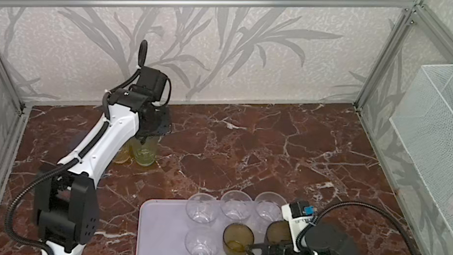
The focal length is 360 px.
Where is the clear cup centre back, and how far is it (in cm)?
(236, 206), 93.7 cm
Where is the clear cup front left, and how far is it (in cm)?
(201, 207), 92.7 cm
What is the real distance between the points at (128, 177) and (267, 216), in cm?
40.4
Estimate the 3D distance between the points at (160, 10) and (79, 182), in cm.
64.2
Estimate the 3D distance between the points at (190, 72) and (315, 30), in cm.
39.9
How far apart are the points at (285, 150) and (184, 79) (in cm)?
40.3
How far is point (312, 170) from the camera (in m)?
1.07
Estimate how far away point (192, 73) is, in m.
1.19
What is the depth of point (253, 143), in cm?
114.0
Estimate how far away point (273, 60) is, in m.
1.16
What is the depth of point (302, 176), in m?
1.06
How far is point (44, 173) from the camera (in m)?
0.56
